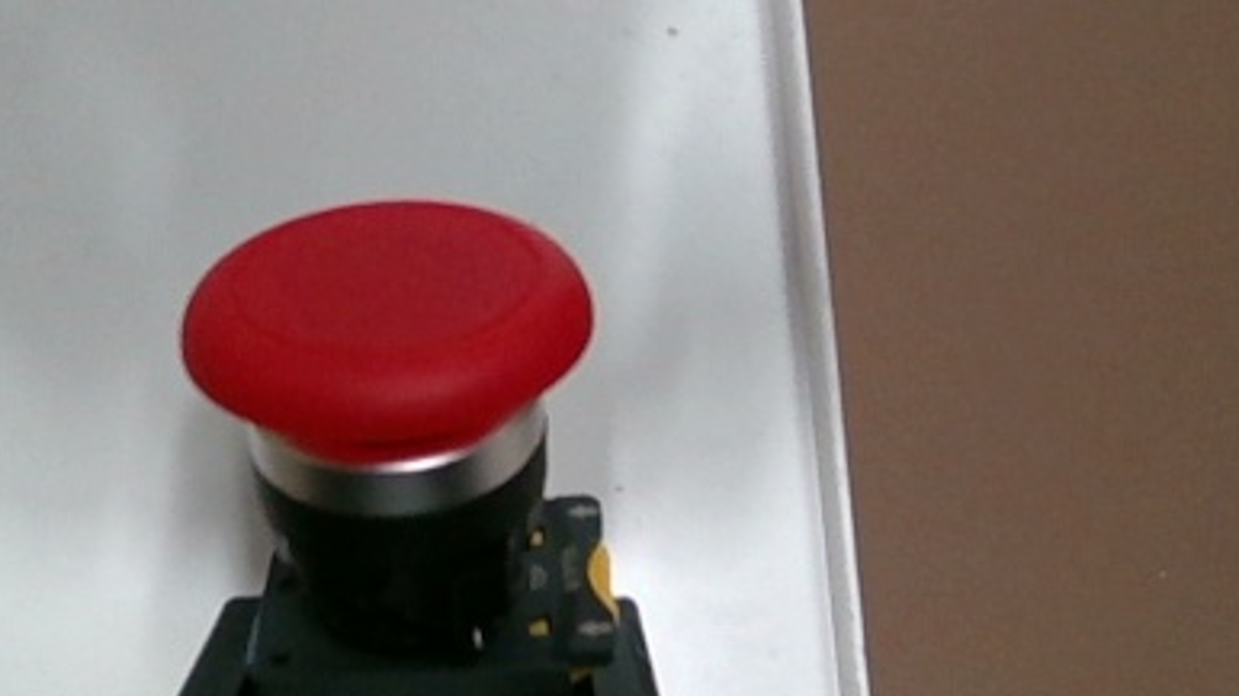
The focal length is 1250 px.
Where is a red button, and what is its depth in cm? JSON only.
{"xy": [380, 331], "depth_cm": 11.4}
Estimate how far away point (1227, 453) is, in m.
0.339
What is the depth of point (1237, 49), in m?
0.335
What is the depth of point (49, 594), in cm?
17.7
